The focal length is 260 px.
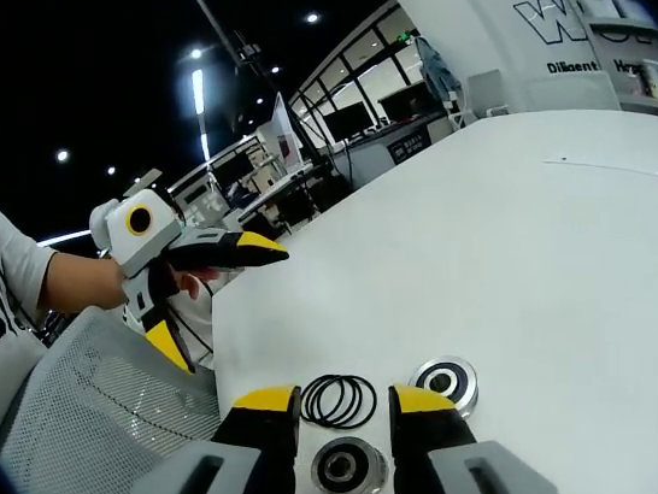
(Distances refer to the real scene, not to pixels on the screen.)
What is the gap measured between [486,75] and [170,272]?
2493 mm

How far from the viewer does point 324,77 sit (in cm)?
402.6

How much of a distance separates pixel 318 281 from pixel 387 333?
0.522 ft

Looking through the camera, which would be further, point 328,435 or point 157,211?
point 157,211

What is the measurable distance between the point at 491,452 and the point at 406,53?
3.918m

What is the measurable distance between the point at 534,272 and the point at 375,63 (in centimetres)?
414.3

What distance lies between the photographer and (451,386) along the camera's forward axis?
0.371ft

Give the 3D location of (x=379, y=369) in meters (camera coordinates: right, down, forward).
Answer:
(0.037, 0.091, 0.173)

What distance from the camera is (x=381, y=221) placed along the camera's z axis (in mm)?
418

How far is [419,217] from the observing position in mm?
354

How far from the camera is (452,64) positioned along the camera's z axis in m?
1.700

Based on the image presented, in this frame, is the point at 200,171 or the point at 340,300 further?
the point at 200,171

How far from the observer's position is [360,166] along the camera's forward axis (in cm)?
234.7

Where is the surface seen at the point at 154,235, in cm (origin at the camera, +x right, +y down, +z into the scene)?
(-16.9, -1.4, 20.7)

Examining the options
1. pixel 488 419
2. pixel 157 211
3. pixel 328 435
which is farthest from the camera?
pixel 157 211

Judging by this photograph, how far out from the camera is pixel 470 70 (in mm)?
1604

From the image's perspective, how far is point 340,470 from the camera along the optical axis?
0.322 feet

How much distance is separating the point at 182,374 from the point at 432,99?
2.682 m

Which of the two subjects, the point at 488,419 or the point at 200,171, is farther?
the point at 200,171

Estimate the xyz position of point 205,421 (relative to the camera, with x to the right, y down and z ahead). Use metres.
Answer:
(-0.133, 0.179, 0.199)

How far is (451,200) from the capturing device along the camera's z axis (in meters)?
0.350

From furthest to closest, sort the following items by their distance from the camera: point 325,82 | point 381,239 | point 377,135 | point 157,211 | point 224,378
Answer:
point 325,82, point 377,135, point 381,239, point 224,378, point 157,211

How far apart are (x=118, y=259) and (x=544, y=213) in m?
0.436
